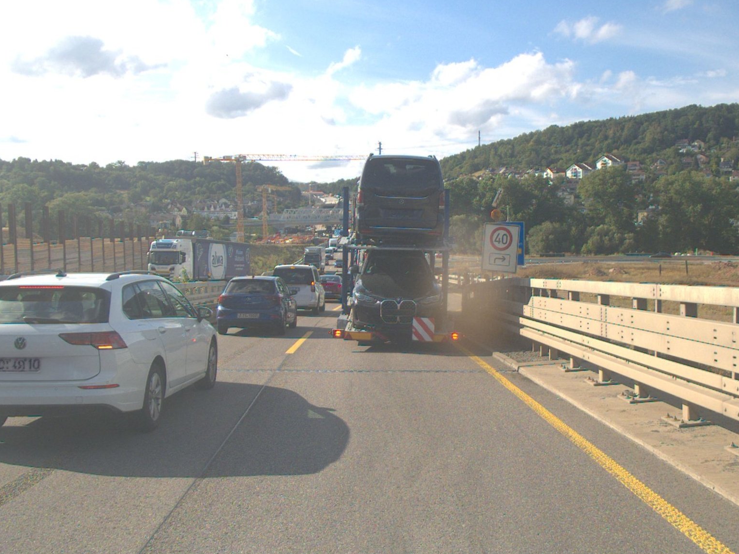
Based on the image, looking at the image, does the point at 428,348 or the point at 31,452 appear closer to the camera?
the point at 31,452

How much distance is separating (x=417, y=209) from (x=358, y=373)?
480cm

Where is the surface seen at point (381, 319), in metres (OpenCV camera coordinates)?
(0.23, 0.78, 15.03)

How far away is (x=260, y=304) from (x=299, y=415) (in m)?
11.1

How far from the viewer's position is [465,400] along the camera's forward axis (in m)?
9.30

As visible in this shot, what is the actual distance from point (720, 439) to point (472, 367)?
237 inches

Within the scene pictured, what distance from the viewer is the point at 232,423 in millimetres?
7838

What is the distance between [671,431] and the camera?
23.6 feet

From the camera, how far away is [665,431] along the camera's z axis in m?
7.24

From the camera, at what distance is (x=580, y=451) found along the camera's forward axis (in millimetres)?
6702

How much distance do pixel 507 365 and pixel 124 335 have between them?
7660 mm

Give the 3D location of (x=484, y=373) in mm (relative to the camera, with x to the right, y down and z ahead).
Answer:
(1768, 1409, 11942)

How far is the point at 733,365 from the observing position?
6367 millimetres

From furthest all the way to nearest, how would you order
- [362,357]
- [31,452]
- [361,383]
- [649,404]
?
1. [362,357]
2. [361,383]
3. [649,404]
4. [31,452]

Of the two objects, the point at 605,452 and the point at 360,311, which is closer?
the point at 605,452

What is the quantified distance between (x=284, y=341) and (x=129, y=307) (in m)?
10.1

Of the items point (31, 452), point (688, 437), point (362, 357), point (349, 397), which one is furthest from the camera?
point (362, 357)

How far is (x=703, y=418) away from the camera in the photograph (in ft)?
24.5

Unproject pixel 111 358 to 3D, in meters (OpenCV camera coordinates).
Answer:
(-2.14, 0.64, 6.50)

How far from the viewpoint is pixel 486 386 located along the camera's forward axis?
1050cm

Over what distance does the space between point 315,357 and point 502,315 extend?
450 centimetres

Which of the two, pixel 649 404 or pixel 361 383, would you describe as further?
pixel 361 383

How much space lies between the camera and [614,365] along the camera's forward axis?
367 inches
